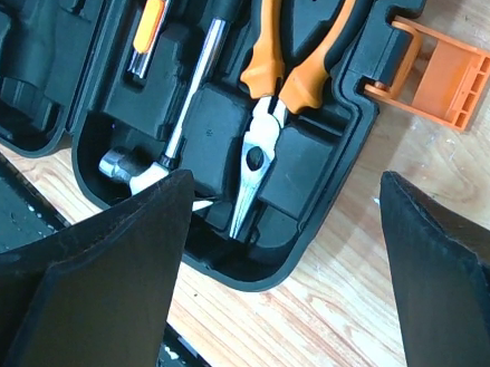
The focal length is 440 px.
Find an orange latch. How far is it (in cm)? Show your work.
Pixel: (459, 67)
Opposite edges: (414, 114), (446, 36)
Apparent size = √((446 − 414)² + (114 − 36)²) = 84 px
Real size ≈ 3.6 cm
Depth = focal length × real size ÷ apparent size = 440 × 3.6 ÷ 84 = 18.9 cm
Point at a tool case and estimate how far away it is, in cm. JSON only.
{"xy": [45, 17], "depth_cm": 26.6}
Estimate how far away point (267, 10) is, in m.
0.199
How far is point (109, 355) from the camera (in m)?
0.087
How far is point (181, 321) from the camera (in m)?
0.252
